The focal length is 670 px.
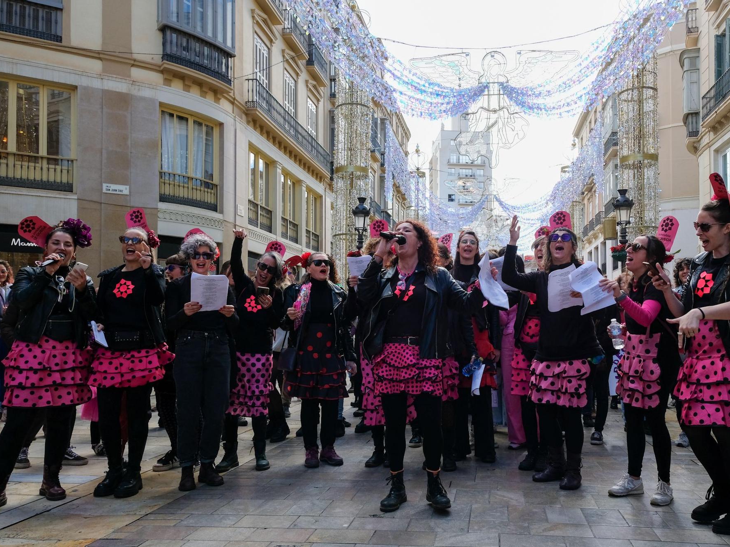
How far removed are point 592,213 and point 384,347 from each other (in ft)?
137

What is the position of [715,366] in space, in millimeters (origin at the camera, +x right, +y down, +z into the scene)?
(2071, 549, 3938)

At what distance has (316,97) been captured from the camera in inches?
1145

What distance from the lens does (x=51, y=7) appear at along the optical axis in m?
15.9

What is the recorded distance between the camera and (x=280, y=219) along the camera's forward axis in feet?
79.7

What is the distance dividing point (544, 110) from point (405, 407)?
32.8ft

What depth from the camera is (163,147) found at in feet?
59.1

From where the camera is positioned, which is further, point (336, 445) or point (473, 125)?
point (473, 125)

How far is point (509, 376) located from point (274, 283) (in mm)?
2476

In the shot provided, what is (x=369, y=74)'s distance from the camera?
1192 cm

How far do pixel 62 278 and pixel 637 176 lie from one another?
12.2 m

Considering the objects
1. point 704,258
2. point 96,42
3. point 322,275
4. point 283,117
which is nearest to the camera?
point 704,258

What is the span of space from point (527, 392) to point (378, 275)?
1.97 m

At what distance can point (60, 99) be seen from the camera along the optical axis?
53.3 feet

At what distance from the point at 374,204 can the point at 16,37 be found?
2174cm

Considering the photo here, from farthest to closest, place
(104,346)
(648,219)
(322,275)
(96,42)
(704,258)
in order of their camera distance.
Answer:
(96,42) → (648,219) → (322,275) → (104,346) → (704,258)

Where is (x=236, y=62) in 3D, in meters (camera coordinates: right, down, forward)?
(-3.86, -6.34, 20.30)

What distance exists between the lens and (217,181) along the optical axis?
1944 cm

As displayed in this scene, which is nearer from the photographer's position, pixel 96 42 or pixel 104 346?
pixel 104 346

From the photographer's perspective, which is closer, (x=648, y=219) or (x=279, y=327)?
(x=279, y=327)

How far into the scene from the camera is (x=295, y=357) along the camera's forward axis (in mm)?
6076

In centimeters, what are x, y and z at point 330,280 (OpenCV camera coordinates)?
(-35, 7, 673)

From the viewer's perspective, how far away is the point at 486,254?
501 cm
